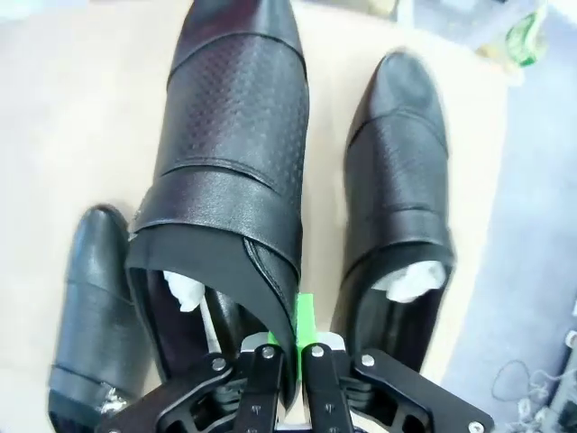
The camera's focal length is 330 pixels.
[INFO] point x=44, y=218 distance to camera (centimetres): 26.6
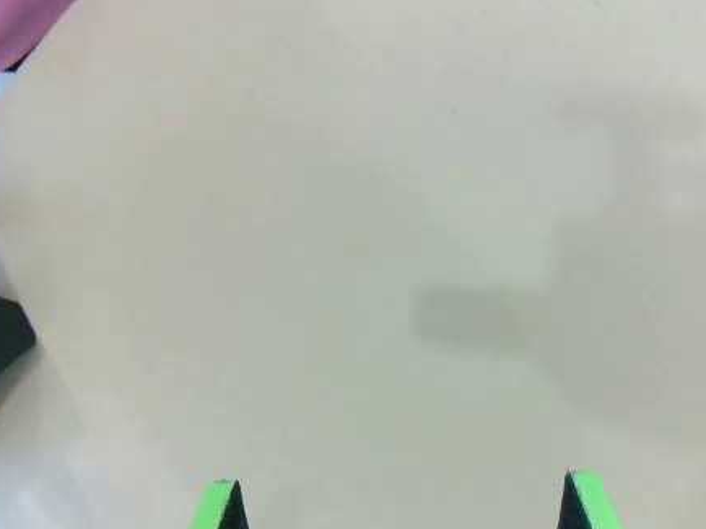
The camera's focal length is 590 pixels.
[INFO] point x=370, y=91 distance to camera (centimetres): 33.2
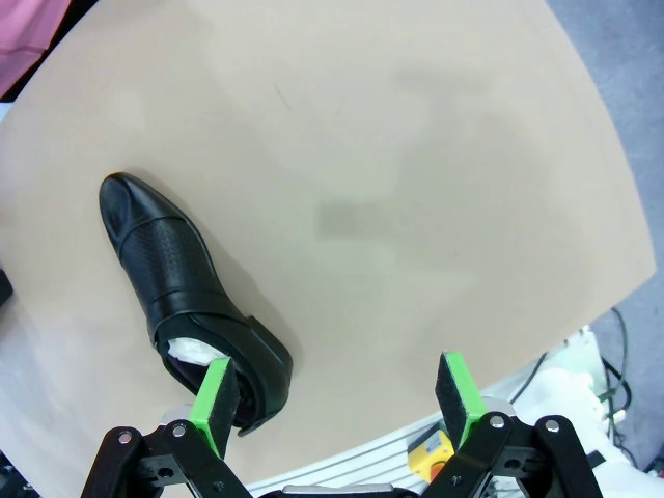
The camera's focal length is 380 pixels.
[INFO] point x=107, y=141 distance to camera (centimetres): 33.5
